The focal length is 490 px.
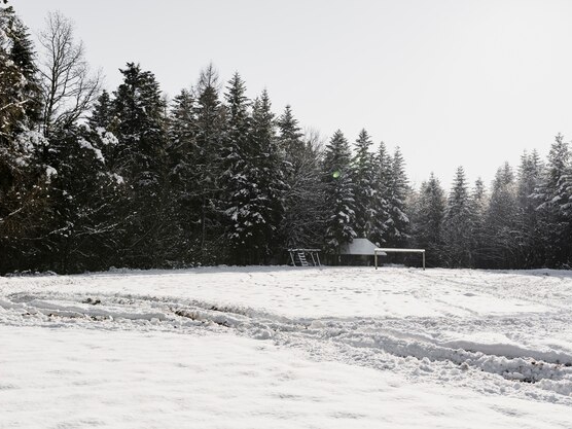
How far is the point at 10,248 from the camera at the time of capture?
20.3 metres

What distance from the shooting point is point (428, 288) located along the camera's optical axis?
16333 millimetres

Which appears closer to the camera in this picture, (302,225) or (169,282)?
(169,282)

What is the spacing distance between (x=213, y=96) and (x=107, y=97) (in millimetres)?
8088

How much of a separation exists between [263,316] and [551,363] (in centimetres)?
500

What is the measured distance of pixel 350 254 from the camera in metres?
45.6

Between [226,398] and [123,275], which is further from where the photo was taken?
[123,275]

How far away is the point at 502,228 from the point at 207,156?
3674 cm

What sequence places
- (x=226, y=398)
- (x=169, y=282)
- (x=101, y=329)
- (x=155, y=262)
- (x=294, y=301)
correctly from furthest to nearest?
(x=155, y=262)
(x=169, y=282)
(x=294, y=301)
(x=101, y=329)
(x=226, y=398)

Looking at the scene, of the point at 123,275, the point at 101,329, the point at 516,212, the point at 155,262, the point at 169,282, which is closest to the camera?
the point at 101,329

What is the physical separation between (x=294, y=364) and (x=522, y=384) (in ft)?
8.12

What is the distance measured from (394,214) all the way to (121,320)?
161 feet

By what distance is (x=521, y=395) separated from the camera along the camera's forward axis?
4.83 meters

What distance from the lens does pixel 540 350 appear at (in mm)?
6493

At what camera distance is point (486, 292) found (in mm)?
15365

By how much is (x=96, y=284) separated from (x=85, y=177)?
11.0 meters

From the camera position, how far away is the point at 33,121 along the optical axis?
71.3 feet

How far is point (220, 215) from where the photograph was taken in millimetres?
37386

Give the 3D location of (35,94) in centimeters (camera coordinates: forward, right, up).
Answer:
(2123, -1098, 527)

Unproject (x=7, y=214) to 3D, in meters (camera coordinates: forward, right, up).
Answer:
(17.57, -10.10, 0.00)

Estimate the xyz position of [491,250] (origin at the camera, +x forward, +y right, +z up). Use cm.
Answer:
(5817, 2439, -428)

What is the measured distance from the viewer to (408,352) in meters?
6.64
